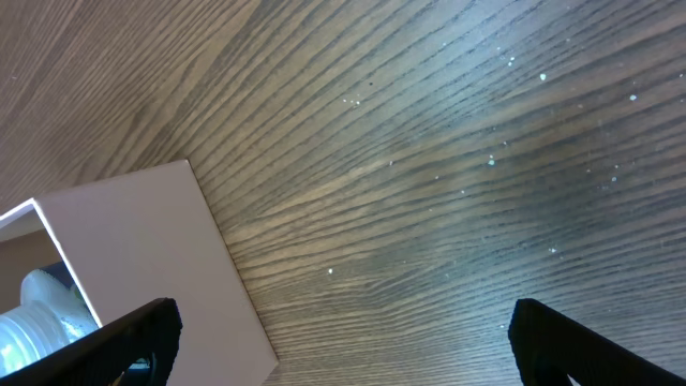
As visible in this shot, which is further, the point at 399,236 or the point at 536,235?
the point at 399,236

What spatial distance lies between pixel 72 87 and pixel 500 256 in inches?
14.57

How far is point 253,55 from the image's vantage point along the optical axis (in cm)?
22.2

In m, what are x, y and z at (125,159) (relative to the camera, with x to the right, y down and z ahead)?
(-0.188, -0.028, 0.303)

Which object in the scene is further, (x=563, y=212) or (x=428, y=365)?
(x=428, y=365)

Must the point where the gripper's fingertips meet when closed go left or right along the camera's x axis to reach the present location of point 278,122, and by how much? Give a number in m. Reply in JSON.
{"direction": "left", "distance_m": 0.040}

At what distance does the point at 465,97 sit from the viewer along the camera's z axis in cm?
17.8

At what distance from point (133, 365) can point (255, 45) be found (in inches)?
7.64

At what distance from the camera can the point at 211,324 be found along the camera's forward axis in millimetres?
247

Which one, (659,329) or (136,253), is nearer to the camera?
(659,329)

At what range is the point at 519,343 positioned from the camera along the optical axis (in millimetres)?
90

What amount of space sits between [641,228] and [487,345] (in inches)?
4.13

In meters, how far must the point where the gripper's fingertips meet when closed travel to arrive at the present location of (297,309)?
0.185

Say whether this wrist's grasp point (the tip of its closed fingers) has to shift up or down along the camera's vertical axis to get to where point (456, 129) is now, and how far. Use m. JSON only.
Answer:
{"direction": "up", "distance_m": 0.068}

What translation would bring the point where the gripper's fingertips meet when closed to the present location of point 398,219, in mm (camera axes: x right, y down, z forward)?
(36, -18, 118)

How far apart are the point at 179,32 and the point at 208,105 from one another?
0.053 metres

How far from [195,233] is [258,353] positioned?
0.109 m

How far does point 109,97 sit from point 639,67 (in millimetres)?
352

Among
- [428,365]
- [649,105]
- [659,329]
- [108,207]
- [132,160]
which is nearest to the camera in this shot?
[649,105]

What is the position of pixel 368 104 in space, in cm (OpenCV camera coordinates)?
(1.6, -5.0, 20.1)

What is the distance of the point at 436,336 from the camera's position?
224 millimetres

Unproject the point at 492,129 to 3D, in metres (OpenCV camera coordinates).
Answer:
(0.078, -0.032, 0.177)

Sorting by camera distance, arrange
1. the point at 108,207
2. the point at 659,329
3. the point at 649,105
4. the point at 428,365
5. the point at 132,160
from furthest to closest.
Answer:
1. the point at 132,160
2. the point at 428,365
3. the point at 108,207
4. the point at 659,329
5. the point at 649,105

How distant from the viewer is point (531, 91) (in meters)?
0.166

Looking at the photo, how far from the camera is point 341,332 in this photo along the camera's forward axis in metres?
0.256

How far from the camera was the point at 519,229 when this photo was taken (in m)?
0.185

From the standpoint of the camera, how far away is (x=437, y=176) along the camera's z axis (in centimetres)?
19.6
